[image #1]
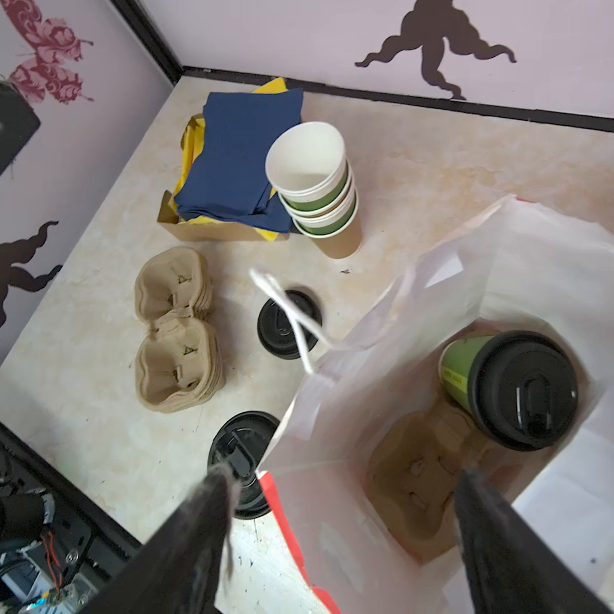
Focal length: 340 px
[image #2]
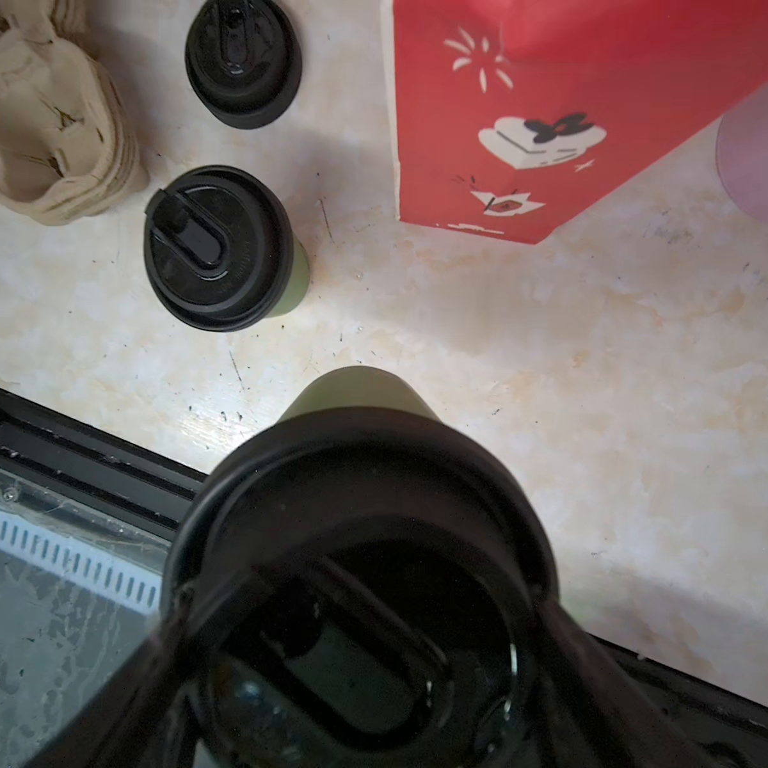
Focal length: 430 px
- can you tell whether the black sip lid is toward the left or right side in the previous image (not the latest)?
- Right
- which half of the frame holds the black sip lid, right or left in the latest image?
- Left
